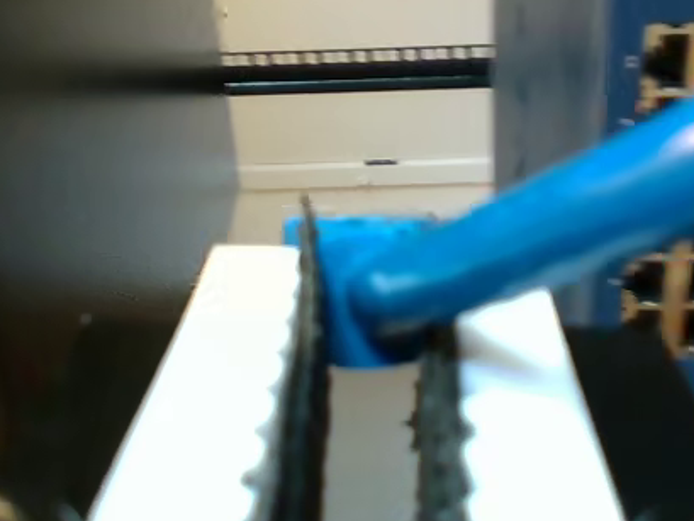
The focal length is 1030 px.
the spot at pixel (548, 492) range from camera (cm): 7
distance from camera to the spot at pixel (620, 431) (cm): 8
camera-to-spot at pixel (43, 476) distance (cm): 8
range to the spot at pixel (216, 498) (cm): 7
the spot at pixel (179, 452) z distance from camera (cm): 8
